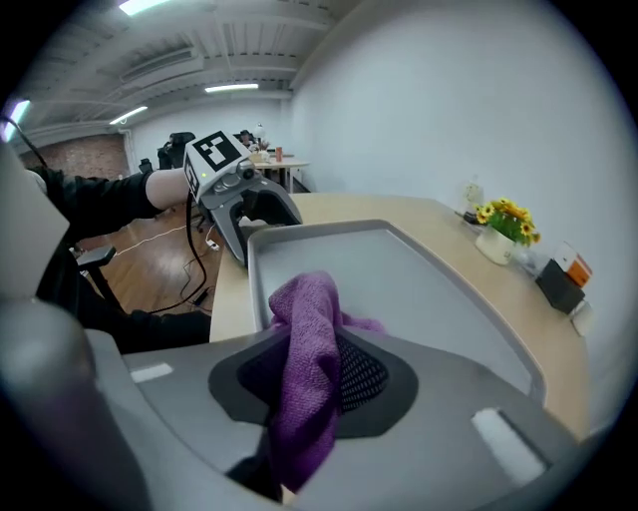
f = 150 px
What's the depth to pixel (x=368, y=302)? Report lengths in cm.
~15.2 centimetres
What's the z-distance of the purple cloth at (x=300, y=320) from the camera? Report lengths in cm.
~9.6 centimetres
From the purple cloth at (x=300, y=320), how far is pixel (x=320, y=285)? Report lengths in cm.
~3.1 centimetres
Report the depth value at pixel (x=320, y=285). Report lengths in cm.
~11.6 centimetres
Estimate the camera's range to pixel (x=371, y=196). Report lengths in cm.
~53.4 centimetres
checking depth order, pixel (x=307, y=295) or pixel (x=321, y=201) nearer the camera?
pixel (x=307, y=295)
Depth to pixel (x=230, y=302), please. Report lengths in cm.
~14.9 centimetres
